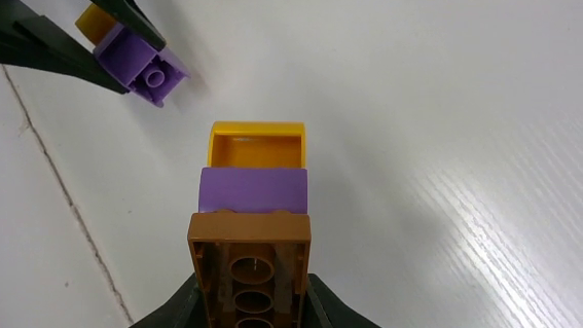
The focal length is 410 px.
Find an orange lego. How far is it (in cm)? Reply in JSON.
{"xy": [256, 145], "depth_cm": 14.0}
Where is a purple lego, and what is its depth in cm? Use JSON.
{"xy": [254, 190], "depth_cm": 11.8}
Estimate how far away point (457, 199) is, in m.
0.260
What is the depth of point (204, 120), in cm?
32.9
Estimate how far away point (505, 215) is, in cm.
24.9
